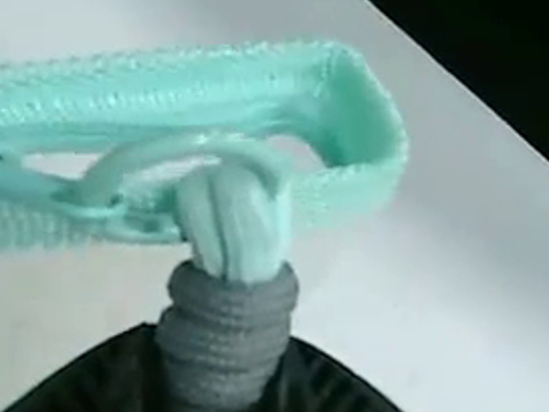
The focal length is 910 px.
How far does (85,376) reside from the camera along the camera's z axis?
0.397ft

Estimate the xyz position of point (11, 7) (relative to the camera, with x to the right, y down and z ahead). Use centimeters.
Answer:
(-11.8, -8.9, 40.8)

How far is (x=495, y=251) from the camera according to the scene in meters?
0.429

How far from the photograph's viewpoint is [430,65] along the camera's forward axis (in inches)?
18.94

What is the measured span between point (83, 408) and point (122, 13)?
0.340 m

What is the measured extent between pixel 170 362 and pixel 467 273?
1.011ft

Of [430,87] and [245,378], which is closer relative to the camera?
[245,378]

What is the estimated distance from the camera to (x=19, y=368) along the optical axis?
315 millimetres

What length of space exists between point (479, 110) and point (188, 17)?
0.157 meters

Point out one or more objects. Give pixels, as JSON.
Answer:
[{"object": "grey zipper pull cord", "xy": [221, 332]}]

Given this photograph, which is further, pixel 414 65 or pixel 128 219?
pixel 414 65

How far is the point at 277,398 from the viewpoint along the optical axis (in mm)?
123

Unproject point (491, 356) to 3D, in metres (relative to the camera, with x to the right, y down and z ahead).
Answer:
(0.094, 0.065, 0.394)

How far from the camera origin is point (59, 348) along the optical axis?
32.5 centimetres

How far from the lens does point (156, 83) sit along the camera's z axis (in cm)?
13.6

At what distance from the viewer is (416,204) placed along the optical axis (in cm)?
42.7

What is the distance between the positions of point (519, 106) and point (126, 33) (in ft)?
0.792
